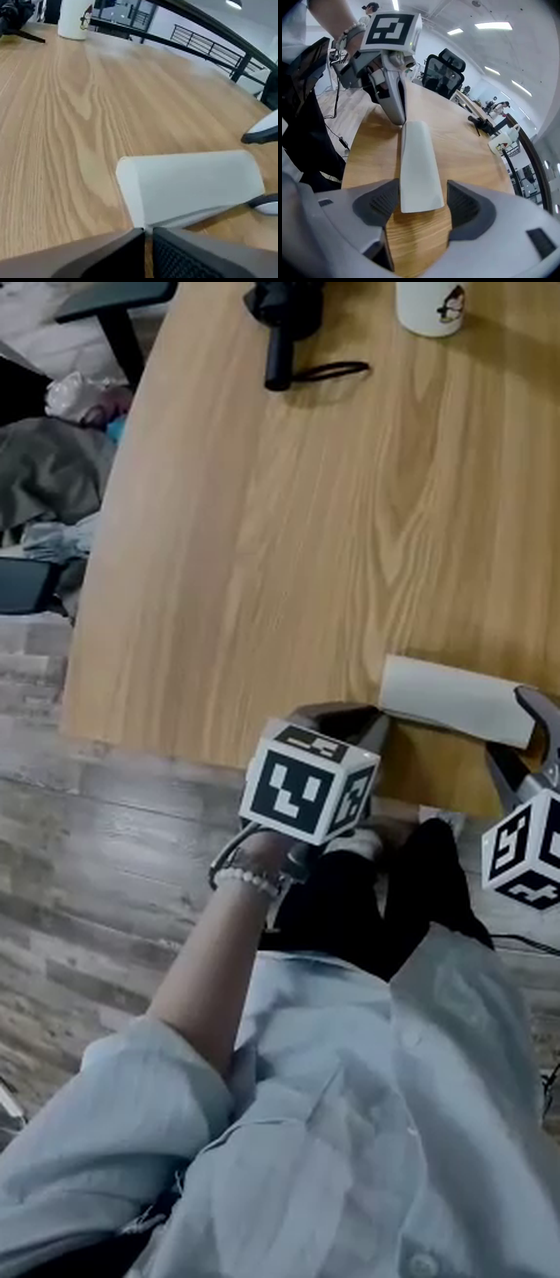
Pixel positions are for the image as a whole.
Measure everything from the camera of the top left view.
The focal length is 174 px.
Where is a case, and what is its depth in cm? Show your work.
Location: (189, 186)
Opposite edges: (188, 152), (192, 223)
Apparent size = √((192 - 188)² + (223 - 152)²) = 71 px
True size ≈ 5.8 cm
Distance from the camera = focal length × true size / apparent size = 174 × 5.8 / 71 = 14.2 cm
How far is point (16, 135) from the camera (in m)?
0.140
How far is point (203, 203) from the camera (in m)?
0.131
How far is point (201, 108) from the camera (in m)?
0.350
